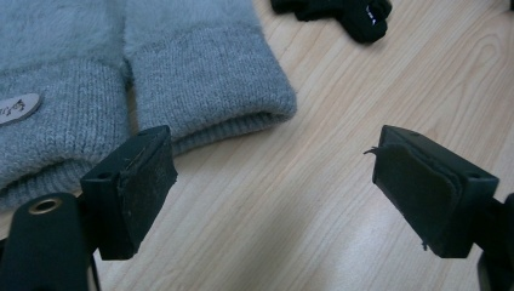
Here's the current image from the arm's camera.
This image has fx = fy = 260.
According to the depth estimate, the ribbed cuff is 14 centimeters from the camera.
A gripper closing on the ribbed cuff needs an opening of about 8 centimeters.
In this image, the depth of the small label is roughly 13 centimeters.
